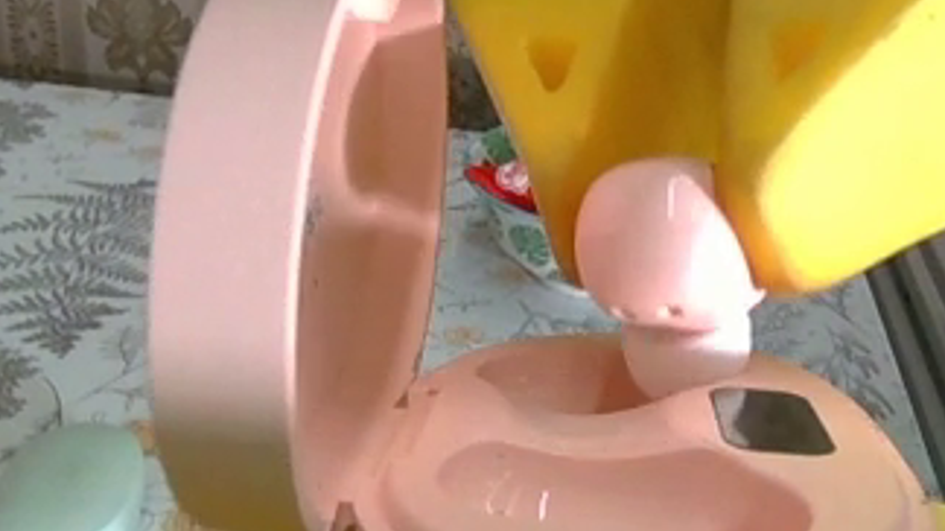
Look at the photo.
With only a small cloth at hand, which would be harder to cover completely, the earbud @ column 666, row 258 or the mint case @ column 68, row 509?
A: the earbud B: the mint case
B: the mint case
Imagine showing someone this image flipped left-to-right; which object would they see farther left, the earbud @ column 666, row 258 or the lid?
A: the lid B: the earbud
B: the earbud
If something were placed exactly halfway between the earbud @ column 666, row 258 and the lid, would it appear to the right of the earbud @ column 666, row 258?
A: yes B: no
B: no
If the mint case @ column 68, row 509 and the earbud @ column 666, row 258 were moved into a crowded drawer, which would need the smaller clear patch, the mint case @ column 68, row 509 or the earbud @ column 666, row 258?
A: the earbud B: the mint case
A: the earbud
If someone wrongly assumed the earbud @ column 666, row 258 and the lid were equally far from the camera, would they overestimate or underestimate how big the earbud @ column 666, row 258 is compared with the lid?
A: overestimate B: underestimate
B: underestimate
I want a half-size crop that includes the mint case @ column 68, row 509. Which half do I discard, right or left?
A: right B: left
A: right
